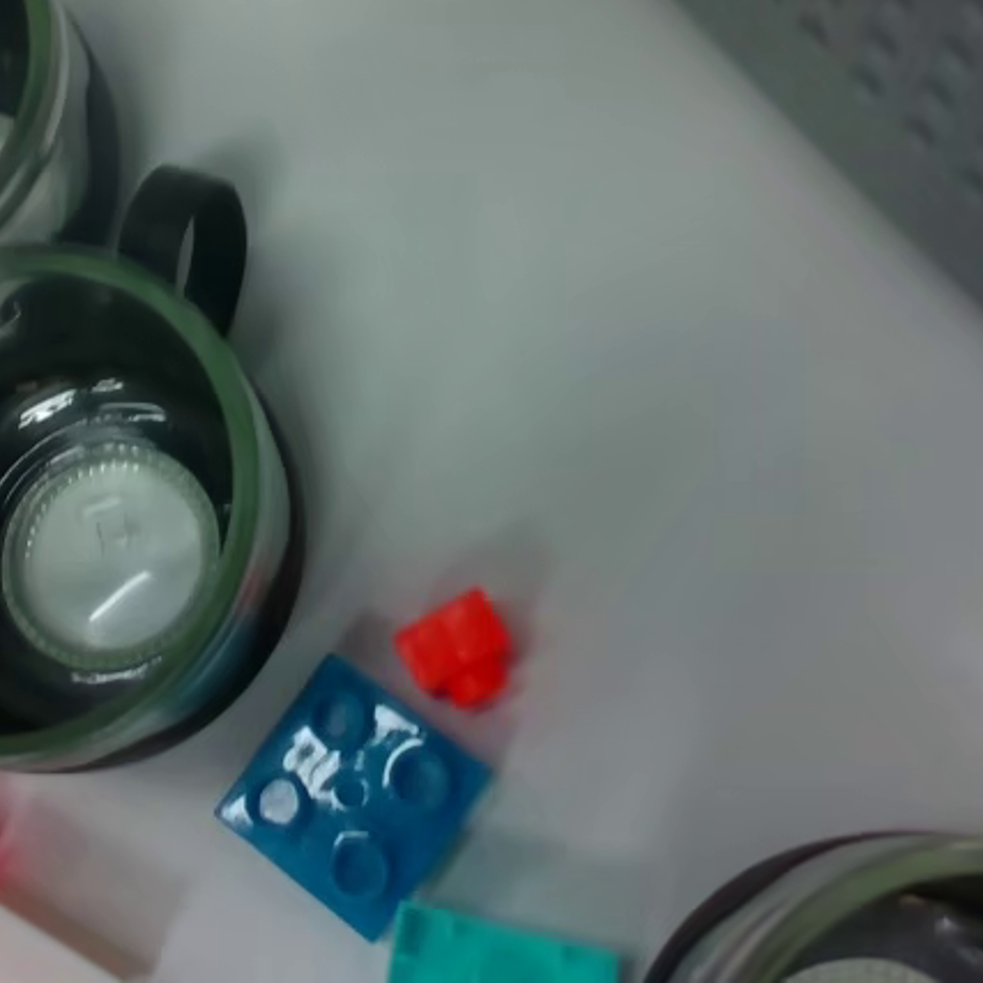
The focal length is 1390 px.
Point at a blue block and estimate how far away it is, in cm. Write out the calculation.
Position in the image: (355, 797)
Edges: (270, 735), (435, 860)
Apparent span = √((435 - 270)² + (860 - 735)²) = 207 px
Actual span ≈ 3.1 cm
Depth = focal length × actual span / apparent span = 1390 × 3.1 / 207 = 20.8 cm
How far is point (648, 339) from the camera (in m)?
0.230
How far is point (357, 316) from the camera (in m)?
0.242
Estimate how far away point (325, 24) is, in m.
0.258
